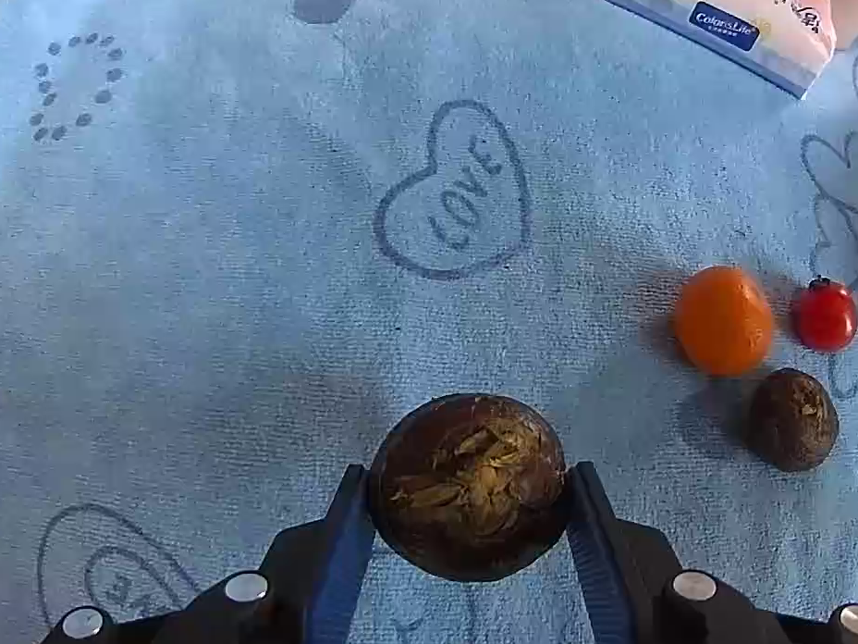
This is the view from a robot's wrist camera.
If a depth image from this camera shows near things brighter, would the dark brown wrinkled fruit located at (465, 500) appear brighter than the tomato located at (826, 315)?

Yes.

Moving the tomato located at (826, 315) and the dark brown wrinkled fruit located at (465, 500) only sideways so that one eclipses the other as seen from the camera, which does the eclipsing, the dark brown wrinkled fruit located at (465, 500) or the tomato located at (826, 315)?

The dark brown wrinkled fruit.

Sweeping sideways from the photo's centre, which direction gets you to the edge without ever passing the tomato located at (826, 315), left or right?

Left.

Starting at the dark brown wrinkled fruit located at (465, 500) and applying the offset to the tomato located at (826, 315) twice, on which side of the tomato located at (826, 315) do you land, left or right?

Right.

